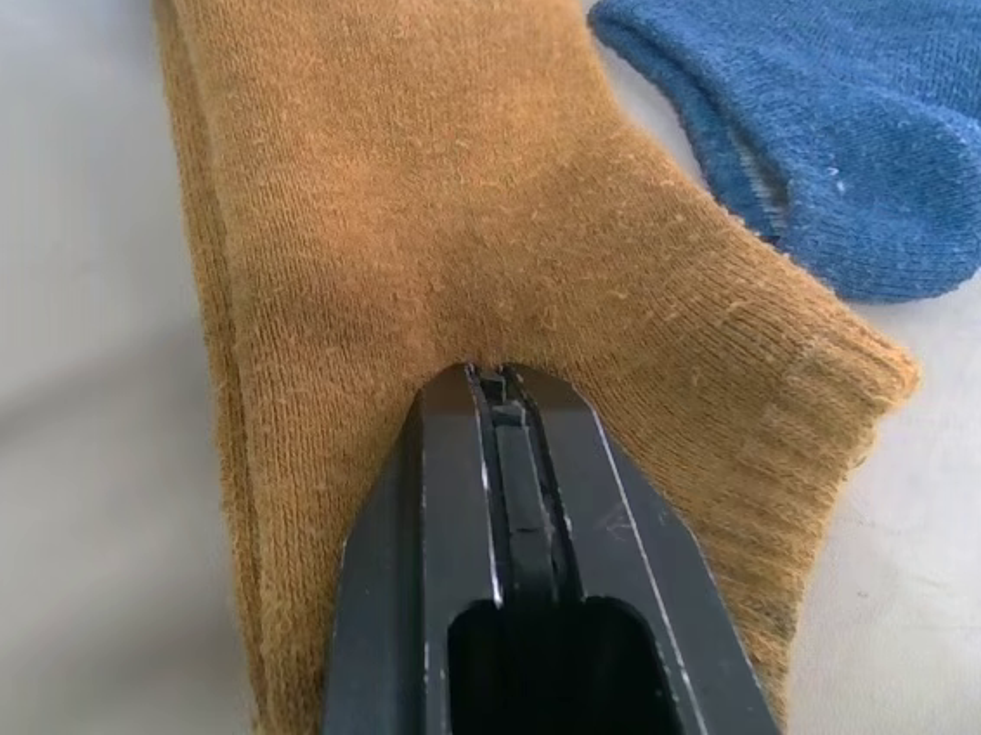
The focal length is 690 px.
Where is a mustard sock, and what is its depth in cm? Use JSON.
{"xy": [446, 217], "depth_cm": 10.5}
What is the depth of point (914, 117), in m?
0.120
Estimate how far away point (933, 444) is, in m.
0.104
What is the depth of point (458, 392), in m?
0.085
